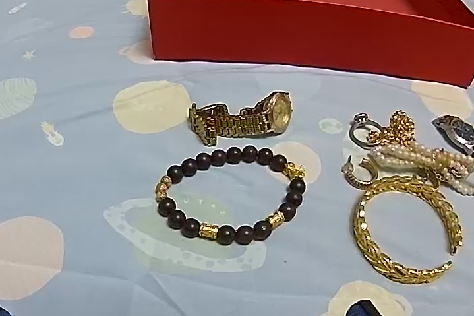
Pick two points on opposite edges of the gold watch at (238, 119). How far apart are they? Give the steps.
True size ≈ 5.7 cm
Opposite edges: (190, 127), (291, 111)
Size in pixels = √((291 − 190)² + (127 − 111)²) = 102 px
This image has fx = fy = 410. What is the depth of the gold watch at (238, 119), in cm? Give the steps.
Distance = focal length × true size ÷ size in pixels = 410 × 5.7 ÷ 102 = 22.9 cm
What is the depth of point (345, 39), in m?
0.239
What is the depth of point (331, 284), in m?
0.161
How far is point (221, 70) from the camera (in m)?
0.257
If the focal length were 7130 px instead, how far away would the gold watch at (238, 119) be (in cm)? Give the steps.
Distance = focal length × true size ÷ size in pixels = 7130 × 5.7 ÷ 102 = 398.4 cm
